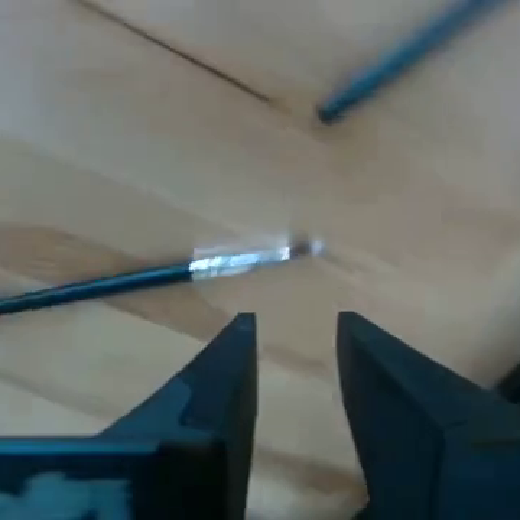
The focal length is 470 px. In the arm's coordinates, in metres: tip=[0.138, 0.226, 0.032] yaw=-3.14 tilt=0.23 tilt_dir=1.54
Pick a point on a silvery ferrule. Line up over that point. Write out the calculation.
Silvery ferrule: pixel (240, 260)
Spot straight below the gripper: (295, 230)
Error right in the picture ≈ -0.017 m
Error up in the picture ≈ -0.011 m
Picture right, in the arm's axes = (cos(yaw), sin(yaw)) = (cos(-3.14), sin(-3.14)) = (-1.000, -0.002)
Picture up, in the arm's axes = (-sin(yaw), cos(yaw)) = (0.002, -1.000)
Move = error right · picture right + error up · picture up = -0.017 · (-1.000, -0.002) + (-0.011) · (0.002, -1.000) = (0.017, 0.011) m
New position = tip + move = (0.138, 0.226) + (0.017, 0.011) = (0.155, 0.237) m
Distance to move = √(0.017² + 0.011²) = 0.02025 m
Already lined up (within 0.02 m)? 0.02025 ≥ 0.02, so no
